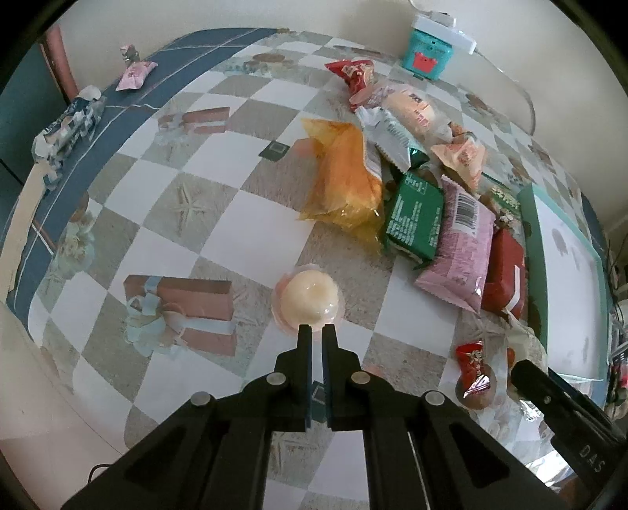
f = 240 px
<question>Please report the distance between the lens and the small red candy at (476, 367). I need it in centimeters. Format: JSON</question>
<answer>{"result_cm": 14.0}</answer>
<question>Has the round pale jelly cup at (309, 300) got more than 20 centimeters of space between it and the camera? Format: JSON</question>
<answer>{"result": false}</answer>
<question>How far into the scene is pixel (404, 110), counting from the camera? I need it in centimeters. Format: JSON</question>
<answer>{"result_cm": 18.8}</answer>
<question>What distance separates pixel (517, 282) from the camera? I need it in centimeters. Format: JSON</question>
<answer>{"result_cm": 15.3}</answer>
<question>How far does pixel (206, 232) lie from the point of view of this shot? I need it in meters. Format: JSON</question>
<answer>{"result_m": 0.166}</answer>
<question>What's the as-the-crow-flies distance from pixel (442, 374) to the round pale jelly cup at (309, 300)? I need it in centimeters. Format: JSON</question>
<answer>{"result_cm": 11.6}</answer>
